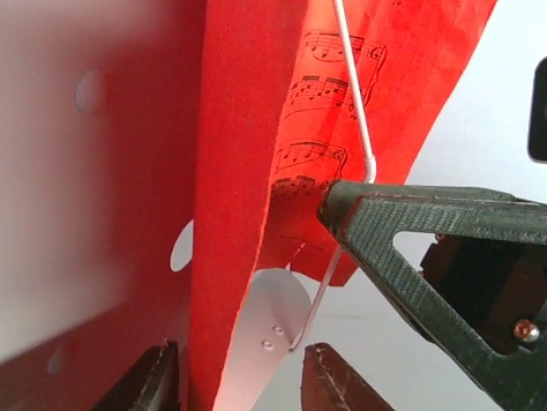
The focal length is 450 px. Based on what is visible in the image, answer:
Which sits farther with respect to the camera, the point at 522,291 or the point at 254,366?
the point at 254,366

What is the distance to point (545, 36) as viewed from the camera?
473 millimetres

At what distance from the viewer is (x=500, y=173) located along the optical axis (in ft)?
1.65

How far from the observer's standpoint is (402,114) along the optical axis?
6.87 inches

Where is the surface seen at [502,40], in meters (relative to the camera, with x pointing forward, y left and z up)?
(0.490, -0.237, 0.171)

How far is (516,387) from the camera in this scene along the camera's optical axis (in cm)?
13.6

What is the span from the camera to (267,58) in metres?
0.06

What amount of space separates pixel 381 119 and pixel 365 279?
1.462 feet

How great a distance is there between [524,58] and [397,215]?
43.9cm

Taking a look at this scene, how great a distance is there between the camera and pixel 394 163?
0.608ft

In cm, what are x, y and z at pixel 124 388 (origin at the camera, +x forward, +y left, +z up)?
(7.0, 2.4, -2.9)

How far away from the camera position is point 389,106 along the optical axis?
0.570 feet

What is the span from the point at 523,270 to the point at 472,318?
0.077 ft

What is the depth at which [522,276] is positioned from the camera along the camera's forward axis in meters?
0.15

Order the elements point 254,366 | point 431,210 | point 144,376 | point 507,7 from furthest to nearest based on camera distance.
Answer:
point 507,7, point 254,366, point 431,210, point 144,376

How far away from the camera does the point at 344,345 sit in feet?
2.02

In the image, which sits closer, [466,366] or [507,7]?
[466,366]

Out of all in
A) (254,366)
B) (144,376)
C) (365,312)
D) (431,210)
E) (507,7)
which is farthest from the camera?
(365,312)

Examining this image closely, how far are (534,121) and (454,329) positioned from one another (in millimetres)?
107

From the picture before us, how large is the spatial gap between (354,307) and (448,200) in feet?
1.61

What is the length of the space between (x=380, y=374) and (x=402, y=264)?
1.680ft

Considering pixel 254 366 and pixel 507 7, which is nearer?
pixel 254 366

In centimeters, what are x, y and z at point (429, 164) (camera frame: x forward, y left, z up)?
(53.4, -17.8, 4.7)
